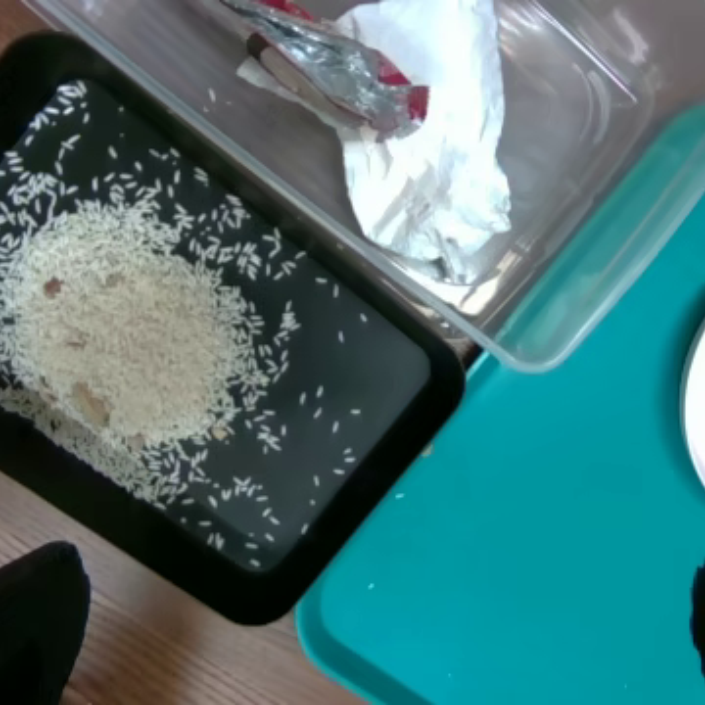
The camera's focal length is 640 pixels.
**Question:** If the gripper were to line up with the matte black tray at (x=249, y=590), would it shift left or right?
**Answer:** left

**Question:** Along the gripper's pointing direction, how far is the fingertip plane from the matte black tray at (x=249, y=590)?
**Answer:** 20.1 cm

